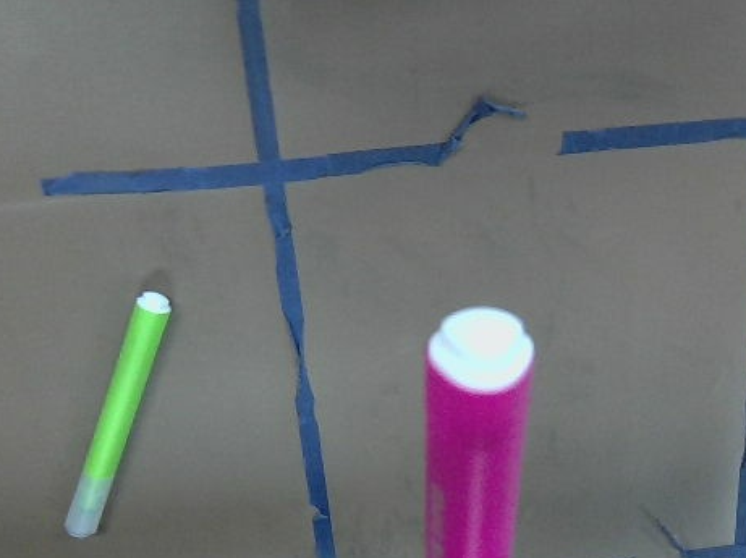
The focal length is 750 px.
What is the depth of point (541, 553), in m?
0.423
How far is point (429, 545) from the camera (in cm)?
13.2
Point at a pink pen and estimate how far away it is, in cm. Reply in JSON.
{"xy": [481, 348], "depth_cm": 10.4}
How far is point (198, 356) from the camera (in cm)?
36.6
